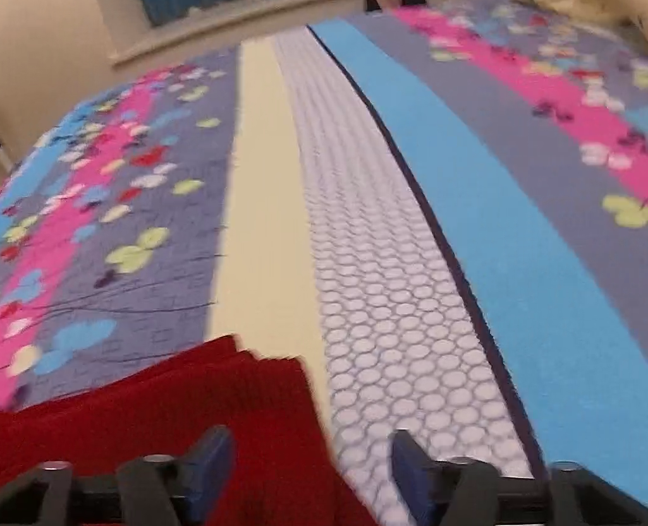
Q: camera to pixel (230,233) distance pls
Measure in millimeters.
A: It's 478 millimetres away.
Q: Give me the depth of pixel (442,173). Measure in millimeters.
A: 486 millimetres or so.
Q: Of pixel (318,313) and pixel (148,301), is the latter farther from the camera? Write 1 for yes and 0 for no.
A: 1
